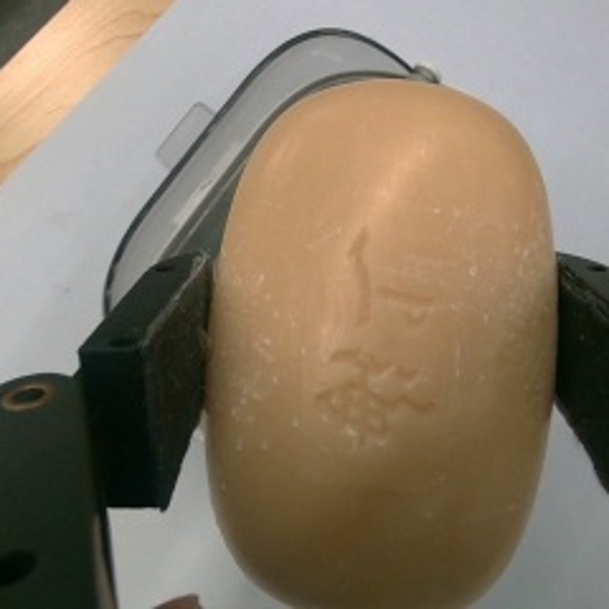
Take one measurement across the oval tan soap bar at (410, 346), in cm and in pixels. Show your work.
True size ≈ 5.6 cm
Edges: (212, 335), (554, 355)
Apparent size = sqrt((554 - 212)^2 + (355 - 335)^2) = 343 px
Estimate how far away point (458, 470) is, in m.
0.08
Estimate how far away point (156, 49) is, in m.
0.24
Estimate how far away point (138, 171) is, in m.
0.22
